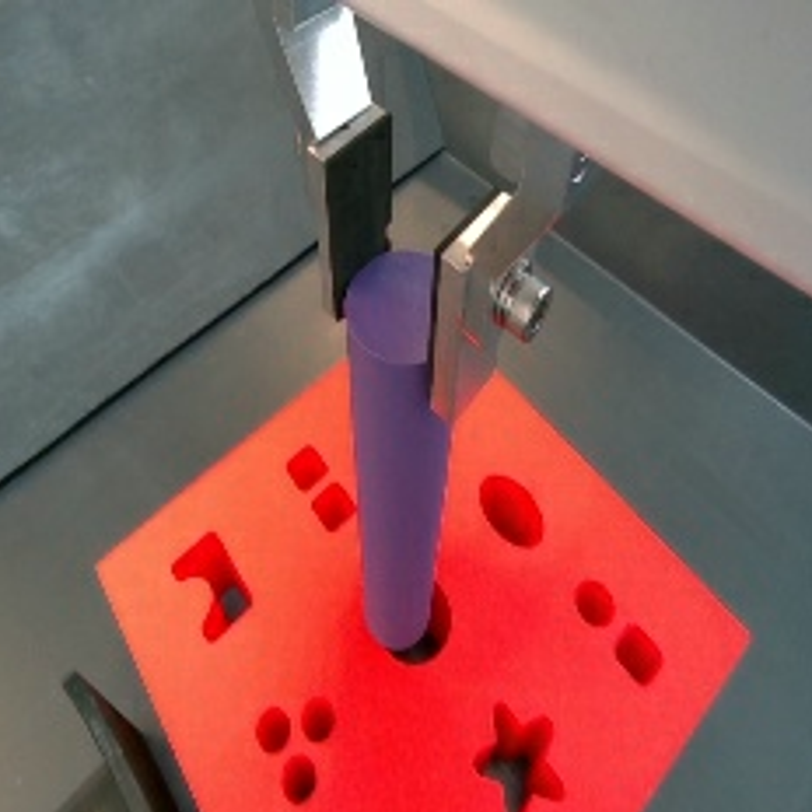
Which of the red block at pixel (572, 659) or the purple round peg could a straight wire from the camera reach using the shorter length? The purple round peg
If you moved straight from the lens to each object at the same pace, which trip, to the red block at pixel (572, 659) or the purple round peg, would be quicker? The purple round peg
If I want to set a napkin beside the red block at pixel (572, 659) on the side away from the purple round peg, which side of the red block at pixel (572, 659) is that in the image, left or right? Right
With sorted(objs, key=lambda o: o.x), would the red block at pixel (572, 659) appear after or before a detection at the image's centre column? After
